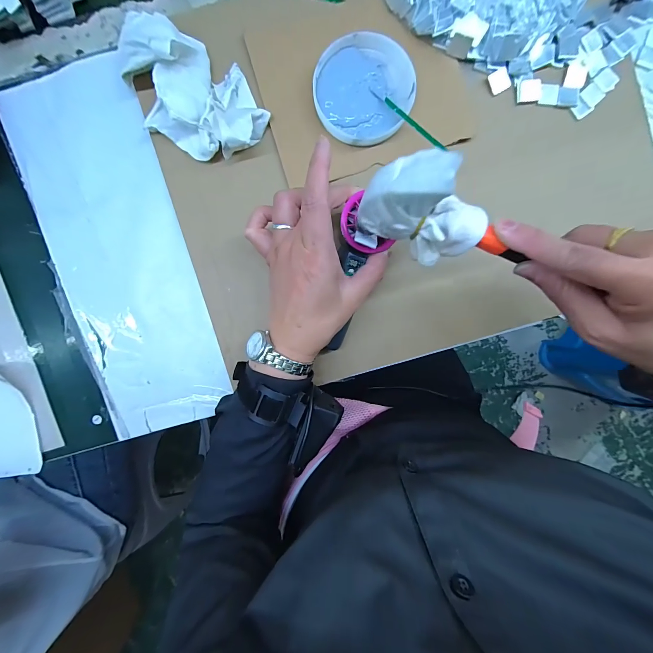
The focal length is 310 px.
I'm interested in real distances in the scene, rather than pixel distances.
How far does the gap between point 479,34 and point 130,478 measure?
0.854m

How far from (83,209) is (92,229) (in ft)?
0.072

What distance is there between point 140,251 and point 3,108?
0.207 m

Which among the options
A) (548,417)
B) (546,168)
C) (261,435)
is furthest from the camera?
(548,417)

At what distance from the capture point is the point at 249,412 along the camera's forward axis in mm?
277

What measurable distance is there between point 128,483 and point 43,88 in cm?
63.2

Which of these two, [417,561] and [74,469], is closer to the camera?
[417,561]

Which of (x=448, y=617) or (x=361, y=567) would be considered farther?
(x=361, y=567)

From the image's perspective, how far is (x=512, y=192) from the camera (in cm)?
46.6

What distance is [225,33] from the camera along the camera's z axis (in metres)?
0.314

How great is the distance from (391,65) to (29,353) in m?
0.500

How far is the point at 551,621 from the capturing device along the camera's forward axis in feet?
0.476

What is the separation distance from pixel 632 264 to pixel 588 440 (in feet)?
4.069

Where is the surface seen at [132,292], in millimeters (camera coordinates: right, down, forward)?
(-216, -38, 342)

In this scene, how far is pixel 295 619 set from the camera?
17.0 cm

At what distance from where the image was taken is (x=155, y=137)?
319mm

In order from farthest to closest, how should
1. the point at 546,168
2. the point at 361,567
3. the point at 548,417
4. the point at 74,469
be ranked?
the point at 548,417
the point at 74,469
the point at 546,168
the point at 361,567

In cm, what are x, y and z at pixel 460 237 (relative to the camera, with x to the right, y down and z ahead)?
(9.3, -6.2, 21.4)

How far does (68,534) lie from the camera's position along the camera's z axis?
474 millimetres

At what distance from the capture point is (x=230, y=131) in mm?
289

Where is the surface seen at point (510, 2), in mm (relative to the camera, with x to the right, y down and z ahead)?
(172, -304, 286)

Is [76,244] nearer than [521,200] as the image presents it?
Yes

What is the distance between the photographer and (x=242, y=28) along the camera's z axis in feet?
1.027
